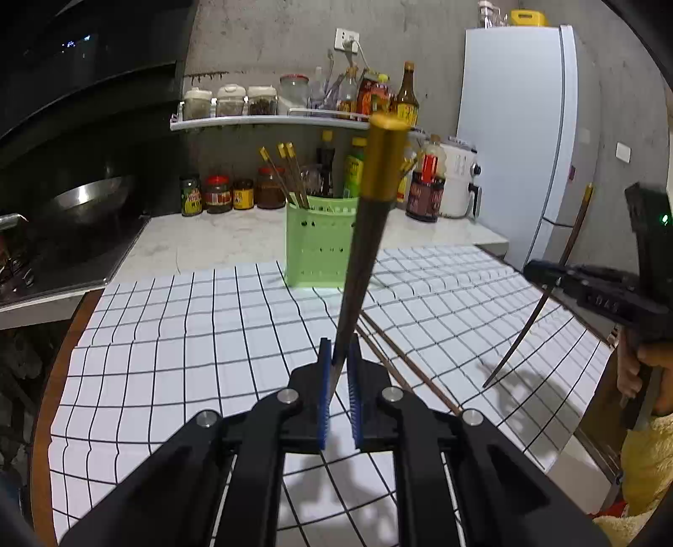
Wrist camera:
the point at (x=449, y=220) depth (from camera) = 35 inches
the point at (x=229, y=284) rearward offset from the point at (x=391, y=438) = 13 inches
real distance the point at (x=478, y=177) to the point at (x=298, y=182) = 35 inches
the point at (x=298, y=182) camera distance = 12 inches
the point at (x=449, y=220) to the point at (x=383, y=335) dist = 29 inches
